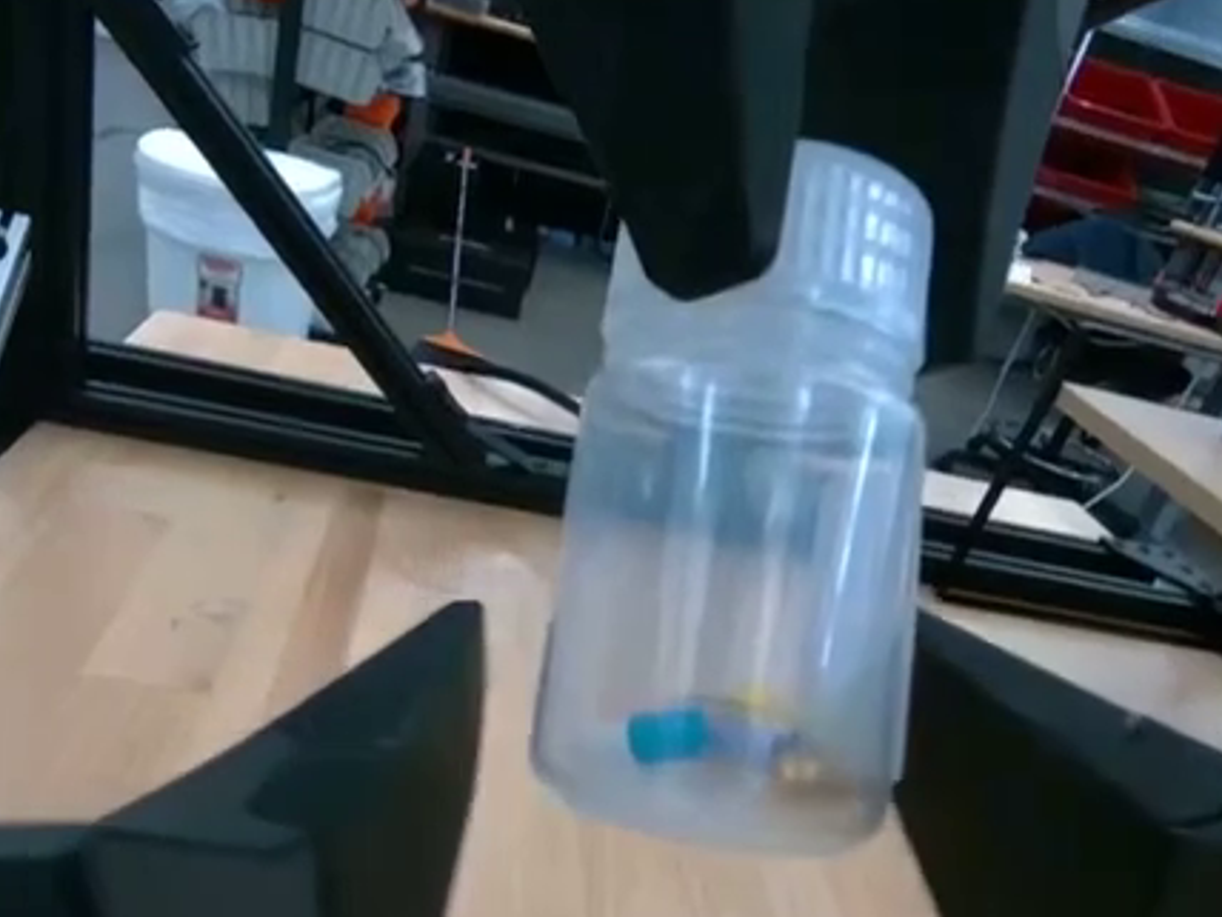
**Question:** Longest visible extent of the bottle at x=720, y=724?
A. 0.089m
B. 0.063m
**Answer:** B. 0.063m

